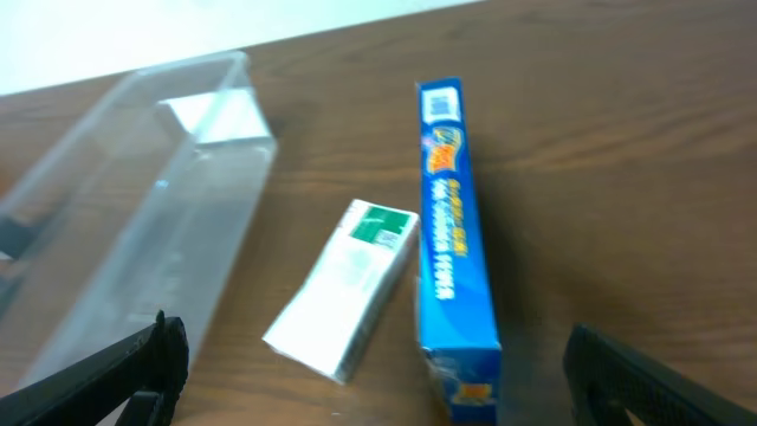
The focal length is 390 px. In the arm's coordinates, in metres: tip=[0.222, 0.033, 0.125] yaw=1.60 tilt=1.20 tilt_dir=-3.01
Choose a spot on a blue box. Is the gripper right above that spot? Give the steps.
Blue box: pixel (458, 339)
Spot straight below the gripper: below the image
Gap right in the image ~ 0.020 m
Gap up in the image ~ 0.018 m
Image right, in the arm's axes = (cos(yaw), sin(yaw)) = (cos(1.60), sin(1.60)) = (-0.029, 1.000)
Image up, in the arm's axes = (-sin(yaw), cos(yaw)) = (-1.000, -0.029)
Move = gap right * image right + gap up * image up = 0.020 * (-0.029, 1.000) + 0.018 * (-1.000, -0.029) = (-0.019, 0.019) m
Goal = tip + move = (0.222, 0.033) + (-0.019, 0.019) = (0.203, 0.052) m
Length of the move = sqrt((-0.019)**2 + 0.019**2) = 0.027 m
Lined up (within 0.02 m)? 0.027 >= 0.02, so no
